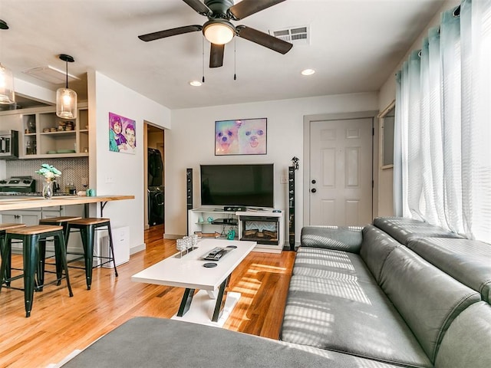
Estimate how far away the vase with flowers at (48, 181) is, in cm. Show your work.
Endpoints: (47, 163), (47, 198)
True size ≈ 35.4 cm
Apparent size = 198 - 163 = 35 px
Focal length ≈ 250 px
Distance = focal length * true size / apparent size = 250 * 35.4 / 35 = 252.9 cm
